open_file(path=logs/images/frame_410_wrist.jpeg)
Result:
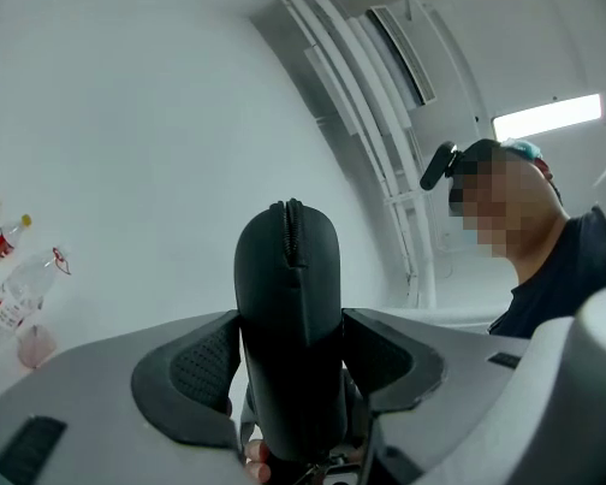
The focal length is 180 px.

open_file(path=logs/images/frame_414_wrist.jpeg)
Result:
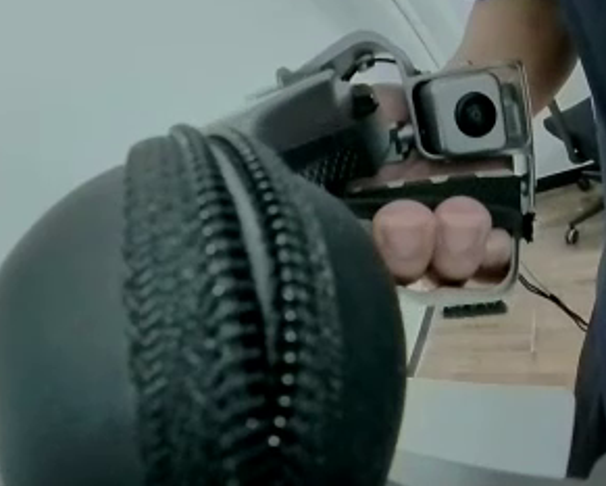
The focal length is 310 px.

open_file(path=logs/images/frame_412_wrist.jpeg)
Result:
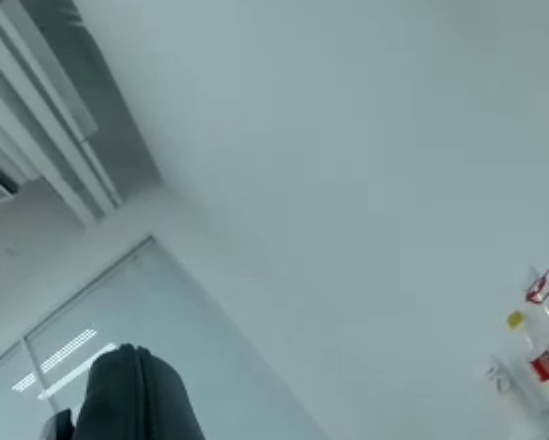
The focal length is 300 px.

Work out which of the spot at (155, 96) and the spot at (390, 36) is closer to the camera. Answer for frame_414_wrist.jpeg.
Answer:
the spot at (155, 96)
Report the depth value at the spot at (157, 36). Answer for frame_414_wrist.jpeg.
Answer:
approximately 0.75 metres
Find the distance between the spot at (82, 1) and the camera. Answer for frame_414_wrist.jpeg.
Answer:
approximately 0.60 metres
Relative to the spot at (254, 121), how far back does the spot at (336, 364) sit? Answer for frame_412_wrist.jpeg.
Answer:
approximately 0.48 metres
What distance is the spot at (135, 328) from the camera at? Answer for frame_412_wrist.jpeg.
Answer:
approximately 1.49 metres
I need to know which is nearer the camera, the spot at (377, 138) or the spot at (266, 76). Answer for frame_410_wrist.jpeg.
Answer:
the spot at (266, 76)
